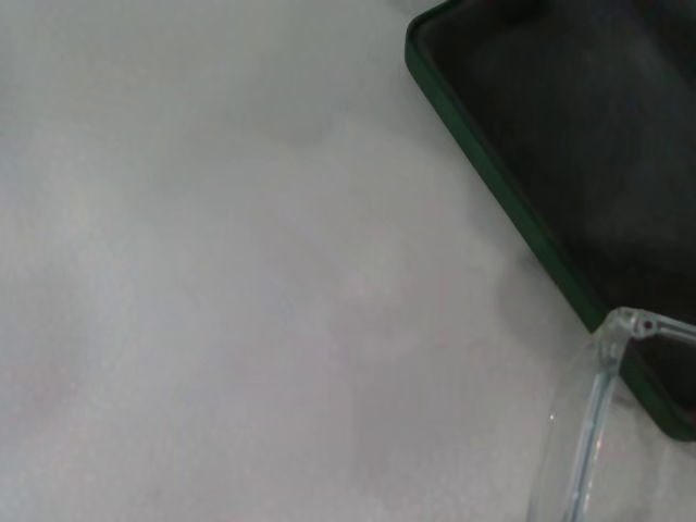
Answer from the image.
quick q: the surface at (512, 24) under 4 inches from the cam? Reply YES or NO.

NO.

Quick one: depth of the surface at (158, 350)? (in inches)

8.5 inches.

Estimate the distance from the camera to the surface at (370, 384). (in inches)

8.3 inches.

